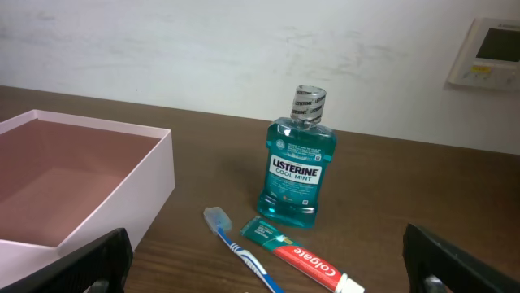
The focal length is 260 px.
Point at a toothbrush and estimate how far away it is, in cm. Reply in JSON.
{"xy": [215, 216], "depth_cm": 32.8}
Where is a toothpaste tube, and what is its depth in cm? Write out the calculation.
Location: (309, 267)
Opposite edges: (297, 268), (308, 250)
Span in pixels = sqrt((308 - 297)^2 + (268 - 250)^2) = 21 px
True span ≈ 2.2 cm
Depth = focal length * true span / span in pixels = 260 * 2.2 / 21 = 27.2 cm
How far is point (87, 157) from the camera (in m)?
0.38
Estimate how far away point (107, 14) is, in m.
0.56
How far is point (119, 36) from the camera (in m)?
0.58
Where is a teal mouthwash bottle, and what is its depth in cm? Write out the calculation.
Location: (301, 139)
Opposite edges: (268, 148), (329, 162)
Span in pixels = sqrt((329 - 268)^2 + (162 - 148)^2) = 63 px
True span ≈ 6.9 cm
Depth = focal length * true span / span in pixels = 260 * 6.9 / 63 = 28.5 cm
